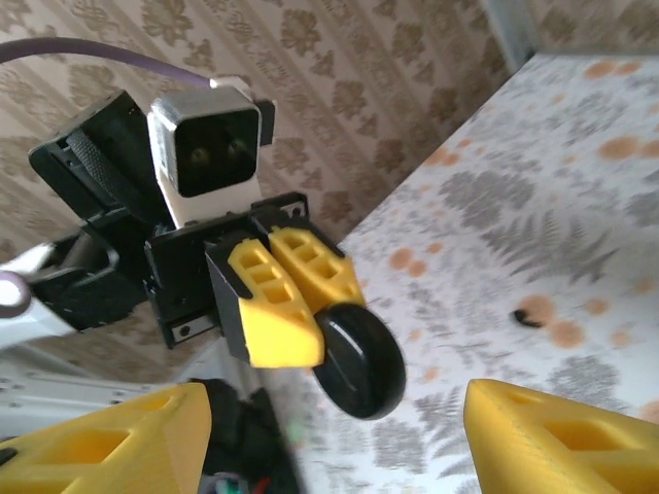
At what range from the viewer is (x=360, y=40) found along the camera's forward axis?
0.669 meters

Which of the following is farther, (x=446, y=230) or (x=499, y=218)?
(x=446, y=230)

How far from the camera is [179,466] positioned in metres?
0.077

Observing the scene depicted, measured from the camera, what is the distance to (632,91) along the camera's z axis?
20.74 inches

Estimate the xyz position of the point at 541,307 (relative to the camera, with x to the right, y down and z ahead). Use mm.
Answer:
(222, 64, 425)

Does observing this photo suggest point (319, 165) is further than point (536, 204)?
Yes

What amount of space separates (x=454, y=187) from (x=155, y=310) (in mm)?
524

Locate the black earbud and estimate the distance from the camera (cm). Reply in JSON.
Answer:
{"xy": [524, 319], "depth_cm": 42.7}

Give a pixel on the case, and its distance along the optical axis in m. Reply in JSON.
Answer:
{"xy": [360, 360], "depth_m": 0.146}

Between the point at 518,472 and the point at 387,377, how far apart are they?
8.0 cm

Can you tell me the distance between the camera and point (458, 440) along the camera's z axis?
0.392 m

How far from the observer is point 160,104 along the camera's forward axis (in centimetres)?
16.6

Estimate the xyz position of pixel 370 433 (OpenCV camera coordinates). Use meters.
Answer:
(0.043, 0.213, 0.456)

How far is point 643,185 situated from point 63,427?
0.544 metres

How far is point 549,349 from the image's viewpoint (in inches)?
15.44

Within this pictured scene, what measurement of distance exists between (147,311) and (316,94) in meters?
0.488

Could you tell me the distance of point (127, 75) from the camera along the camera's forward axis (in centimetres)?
57.3

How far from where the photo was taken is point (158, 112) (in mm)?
166

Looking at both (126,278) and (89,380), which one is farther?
(89,380)
